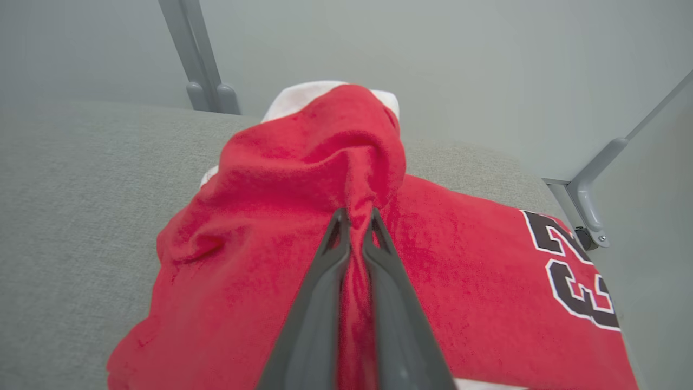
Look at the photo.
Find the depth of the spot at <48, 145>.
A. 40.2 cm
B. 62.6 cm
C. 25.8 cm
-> C. 25.8 cm
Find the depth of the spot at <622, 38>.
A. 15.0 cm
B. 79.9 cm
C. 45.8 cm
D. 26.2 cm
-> C. 45.8 cm
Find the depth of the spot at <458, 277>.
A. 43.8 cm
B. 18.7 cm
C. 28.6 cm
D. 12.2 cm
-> B. 18.7 cm
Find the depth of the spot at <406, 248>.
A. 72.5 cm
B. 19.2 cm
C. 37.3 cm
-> B. 19.2 cm
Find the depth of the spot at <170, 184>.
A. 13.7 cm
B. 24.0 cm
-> B. 24.0 cm
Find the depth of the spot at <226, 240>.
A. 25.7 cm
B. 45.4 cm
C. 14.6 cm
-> C. 14.6 cm
